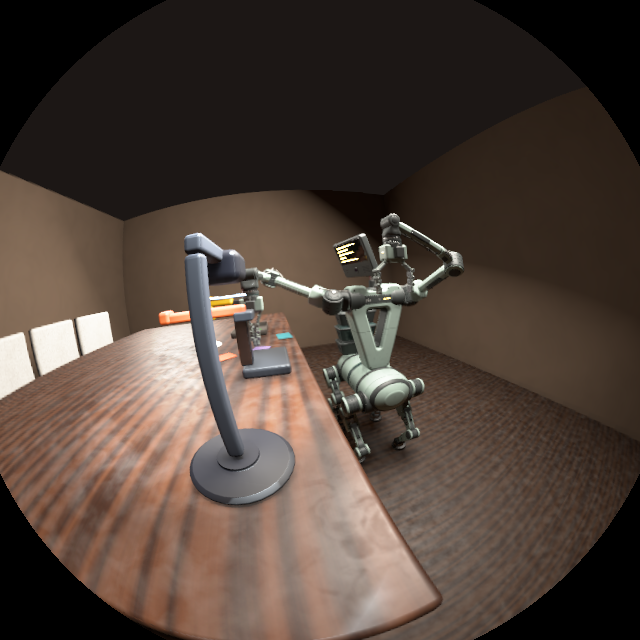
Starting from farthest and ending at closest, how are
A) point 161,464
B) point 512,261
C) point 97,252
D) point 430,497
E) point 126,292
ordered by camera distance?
point 126,292, point 97,252, point 512,261, point 430,497, point 161,464

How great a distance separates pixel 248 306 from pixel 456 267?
31.15 inches

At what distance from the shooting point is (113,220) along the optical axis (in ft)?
6.797

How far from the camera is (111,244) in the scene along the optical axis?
6.990 ft

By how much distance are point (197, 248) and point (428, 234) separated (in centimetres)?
301.9

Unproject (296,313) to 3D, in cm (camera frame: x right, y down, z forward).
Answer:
(-36.9, -10.2, 334.7)

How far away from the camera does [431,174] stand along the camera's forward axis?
6.887ft

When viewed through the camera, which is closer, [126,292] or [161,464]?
[161,464]

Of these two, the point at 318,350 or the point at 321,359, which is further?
the point at 318,350

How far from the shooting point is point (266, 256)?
310.8 centimetres

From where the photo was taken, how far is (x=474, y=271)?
6.128ft

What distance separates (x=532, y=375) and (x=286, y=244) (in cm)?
355.0

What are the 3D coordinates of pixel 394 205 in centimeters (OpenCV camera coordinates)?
(126.0, -193.6, 311.0)

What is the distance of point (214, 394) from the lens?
20.5 centimetres

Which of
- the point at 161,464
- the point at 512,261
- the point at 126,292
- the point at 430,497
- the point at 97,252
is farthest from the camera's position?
the point at 126,292

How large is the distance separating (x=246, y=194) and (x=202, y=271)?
3479mm

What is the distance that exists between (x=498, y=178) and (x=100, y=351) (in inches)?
137.09

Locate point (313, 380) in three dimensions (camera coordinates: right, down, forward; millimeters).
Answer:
(-16, 145, 498)

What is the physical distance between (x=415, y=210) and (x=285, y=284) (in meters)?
2.665

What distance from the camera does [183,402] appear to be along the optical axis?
0.389m

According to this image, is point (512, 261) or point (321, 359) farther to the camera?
point (321, 359)

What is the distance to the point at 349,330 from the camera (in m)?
1.239

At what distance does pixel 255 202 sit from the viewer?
2.924 m
